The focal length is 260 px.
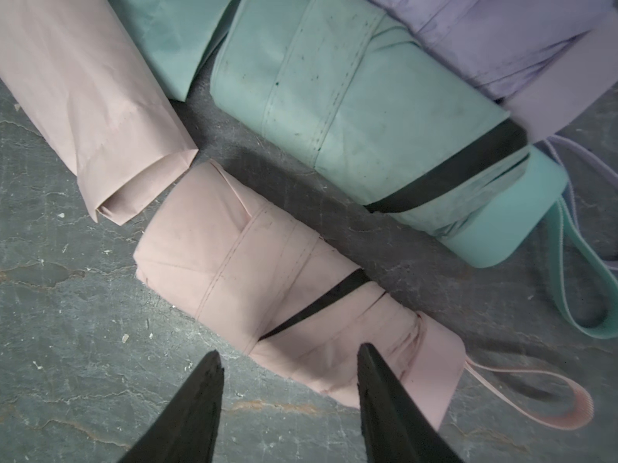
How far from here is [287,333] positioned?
0.120 metres

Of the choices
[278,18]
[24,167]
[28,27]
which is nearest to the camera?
[278,18]

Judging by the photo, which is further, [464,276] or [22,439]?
[22,439]

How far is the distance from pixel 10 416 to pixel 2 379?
0.086 feet

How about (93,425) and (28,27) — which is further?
(93,425)

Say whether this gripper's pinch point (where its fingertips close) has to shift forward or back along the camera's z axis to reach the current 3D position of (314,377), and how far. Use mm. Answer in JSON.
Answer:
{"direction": "forward", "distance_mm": 28}

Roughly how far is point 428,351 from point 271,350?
73 millimetres

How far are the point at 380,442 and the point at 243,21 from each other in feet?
0.522

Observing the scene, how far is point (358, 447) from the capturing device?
6.29 inches

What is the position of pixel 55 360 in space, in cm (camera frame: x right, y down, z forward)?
(-17.9, 8.5, 16.9)

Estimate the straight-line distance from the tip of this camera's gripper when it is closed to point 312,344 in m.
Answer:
0.027

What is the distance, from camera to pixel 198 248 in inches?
4.51

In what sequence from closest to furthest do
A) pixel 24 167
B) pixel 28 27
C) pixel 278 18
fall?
pixel 278 18, pixel 28 27, pixel 24 167

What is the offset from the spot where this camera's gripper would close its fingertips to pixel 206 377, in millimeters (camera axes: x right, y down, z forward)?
(-24, -6, -17)

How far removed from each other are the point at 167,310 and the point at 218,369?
9.1cm

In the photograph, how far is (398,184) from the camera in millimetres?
122

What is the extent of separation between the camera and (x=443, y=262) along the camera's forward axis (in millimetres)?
150

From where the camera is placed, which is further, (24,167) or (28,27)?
(24,167)

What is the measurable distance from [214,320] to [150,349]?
0.264 feet

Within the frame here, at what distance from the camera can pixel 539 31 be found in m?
0.113

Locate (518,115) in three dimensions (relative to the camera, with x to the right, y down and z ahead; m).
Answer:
(0.093, -0.049, 0.124)

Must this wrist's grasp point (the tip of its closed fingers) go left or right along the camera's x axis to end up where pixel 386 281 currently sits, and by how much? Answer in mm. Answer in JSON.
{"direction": "right", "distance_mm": 51}

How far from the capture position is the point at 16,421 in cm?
17.5

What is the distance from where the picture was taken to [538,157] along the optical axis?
0.392 ft

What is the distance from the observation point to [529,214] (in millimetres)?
122

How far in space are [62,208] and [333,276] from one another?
0.187m

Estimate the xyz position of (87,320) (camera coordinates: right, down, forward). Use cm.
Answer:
(-15.2, 5.7, 16.6)
